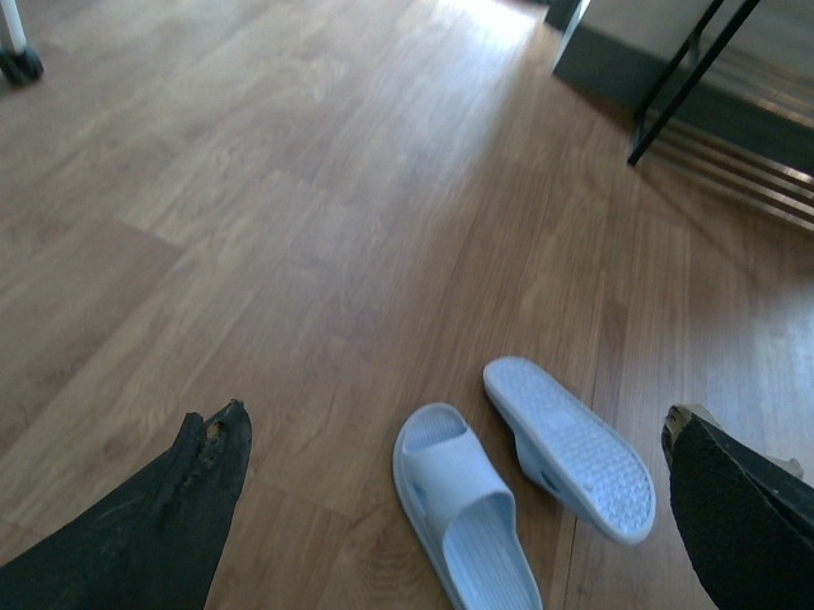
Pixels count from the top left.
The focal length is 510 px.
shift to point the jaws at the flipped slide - Right 0.154 metres, down 0.299 metres.
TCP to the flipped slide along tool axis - 0.290 metres.
